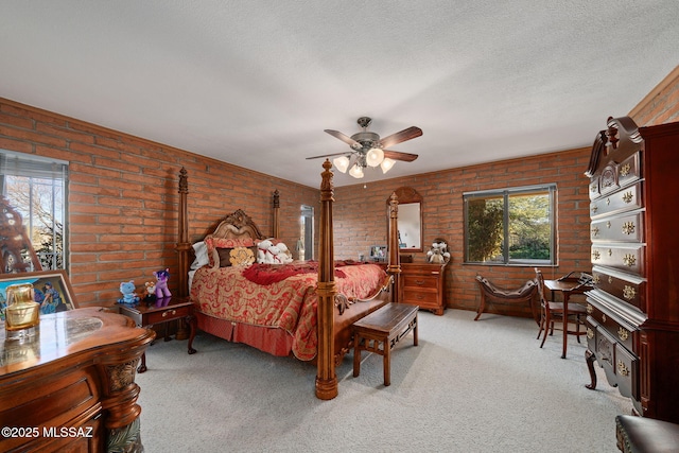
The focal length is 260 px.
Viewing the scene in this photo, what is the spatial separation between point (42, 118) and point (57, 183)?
2.07ft

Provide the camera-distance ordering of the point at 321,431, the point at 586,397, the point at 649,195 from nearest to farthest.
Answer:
the point at 649,195 → the point at 321,431 → the point at 586,397

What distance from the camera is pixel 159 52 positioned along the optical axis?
1.78 metres

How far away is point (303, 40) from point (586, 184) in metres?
4.37

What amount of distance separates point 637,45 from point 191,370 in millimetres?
4387

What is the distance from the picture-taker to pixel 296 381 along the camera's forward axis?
2.39 metres

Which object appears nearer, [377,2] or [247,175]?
[377,2]

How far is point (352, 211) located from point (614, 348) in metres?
4.72

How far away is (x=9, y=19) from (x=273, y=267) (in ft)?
8.62

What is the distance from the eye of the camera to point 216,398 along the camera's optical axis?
2146 mm

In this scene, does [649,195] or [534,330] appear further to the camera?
[534,330]

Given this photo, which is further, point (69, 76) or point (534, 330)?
point (534, 330)

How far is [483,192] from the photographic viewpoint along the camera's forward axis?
4.61 meters

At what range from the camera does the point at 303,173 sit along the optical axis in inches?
197

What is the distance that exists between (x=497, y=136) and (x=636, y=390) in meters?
2.77

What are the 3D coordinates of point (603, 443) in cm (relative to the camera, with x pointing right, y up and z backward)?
(164, -135, -164)

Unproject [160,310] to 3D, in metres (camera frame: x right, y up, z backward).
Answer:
(-1.86, -0.87, -2.74)

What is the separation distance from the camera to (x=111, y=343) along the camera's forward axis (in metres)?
0.82

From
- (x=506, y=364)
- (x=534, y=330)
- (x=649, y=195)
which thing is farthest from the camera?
(x=534, y=330)

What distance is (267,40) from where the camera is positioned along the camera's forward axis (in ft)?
5.52

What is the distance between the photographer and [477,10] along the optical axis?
4.78ft

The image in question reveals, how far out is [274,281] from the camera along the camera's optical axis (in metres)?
2.63

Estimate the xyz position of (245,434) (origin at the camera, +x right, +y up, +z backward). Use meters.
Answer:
(-0.62, -1.38, -1.75)
